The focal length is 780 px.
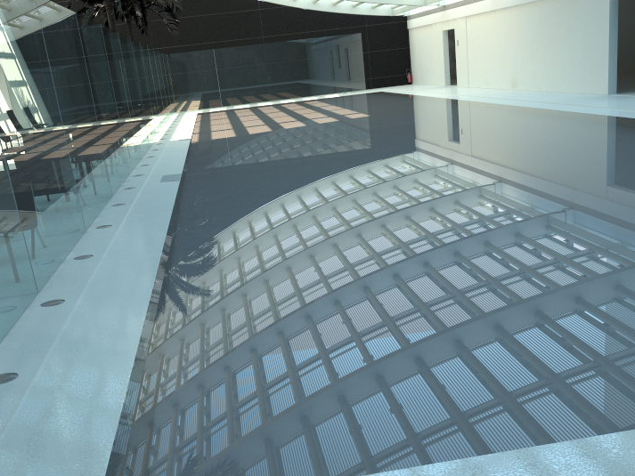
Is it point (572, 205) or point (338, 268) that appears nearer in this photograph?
point (338, 268)

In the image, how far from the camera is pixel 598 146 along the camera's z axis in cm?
1212

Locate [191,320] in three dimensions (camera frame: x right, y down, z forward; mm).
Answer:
(-918, 606, 5664)

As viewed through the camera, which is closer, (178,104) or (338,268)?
(338,268)

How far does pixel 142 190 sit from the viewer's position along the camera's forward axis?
501 inches

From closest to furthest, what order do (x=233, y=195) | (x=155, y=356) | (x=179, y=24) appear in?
(x=155, y=356)
(x=233, y=195)
(x=179, y=24)

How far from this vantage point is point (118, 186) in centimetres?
1311

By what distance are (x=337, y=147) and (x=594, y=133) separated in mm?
4991

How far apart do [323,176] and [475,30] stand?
20.4 m

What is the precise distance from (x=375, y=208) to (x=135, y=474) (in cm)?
607

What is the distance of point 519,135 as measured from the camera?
14.6 meters

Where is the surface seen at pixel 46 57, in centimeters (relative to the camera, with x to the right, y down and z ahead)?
(-301, -198, 905)

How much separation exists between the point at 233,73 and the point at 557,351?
3541 cm

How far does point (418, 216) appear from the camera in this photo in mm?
8436

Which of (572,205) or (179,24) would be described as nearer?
(572,205)

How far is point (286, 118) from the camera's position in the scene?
26.4 metres

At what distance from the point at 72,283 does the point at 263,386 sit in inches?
132

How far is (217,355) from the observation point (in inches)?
192

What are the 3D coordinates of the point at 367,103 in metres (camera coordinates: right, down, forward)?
(1.85, -4.89, 29.59)

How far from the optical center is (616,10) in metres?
20.3

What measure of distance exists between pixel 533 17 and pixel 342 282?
21196mm

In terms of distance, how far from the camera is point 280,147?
1739 cm

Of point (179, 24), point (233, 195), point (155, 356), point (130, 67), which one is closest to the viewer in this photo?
point (155, 356)
